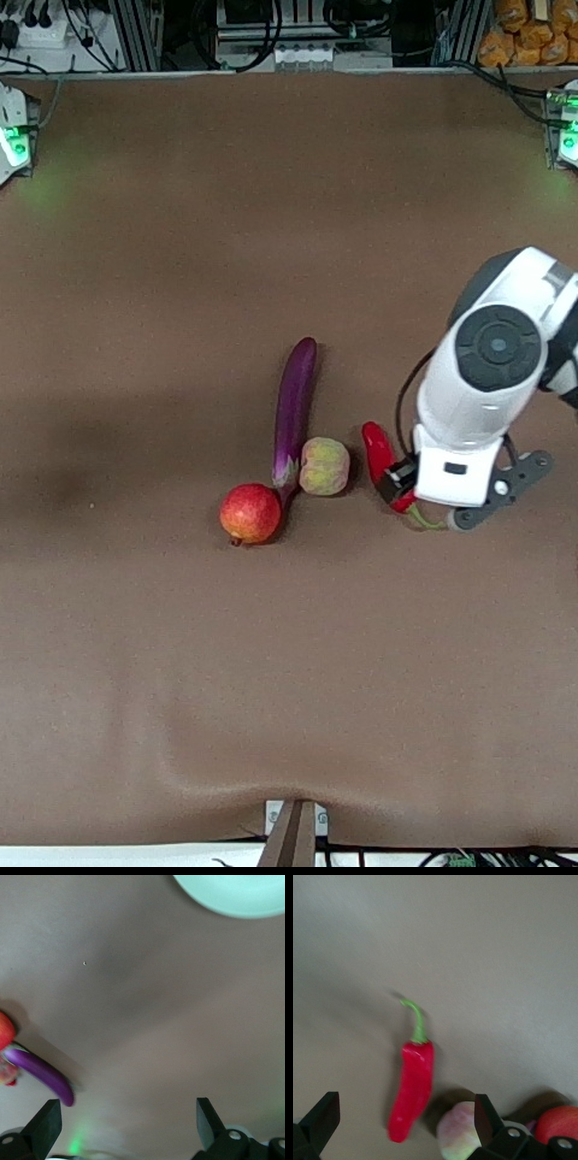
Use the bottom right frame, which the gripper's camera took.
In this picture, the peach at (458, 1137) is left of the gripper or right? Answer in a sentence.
Relative to the end effector, the peach at (458, 1137) falls on the right.
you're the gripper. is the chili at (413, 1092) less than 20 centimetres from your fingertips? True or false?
True.
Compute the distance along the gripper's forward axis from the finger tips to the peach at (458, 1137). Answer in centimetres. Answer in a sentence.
The gripper's remaining advance to be level with the peach at (458, 1137) is 6.3 centimetres.
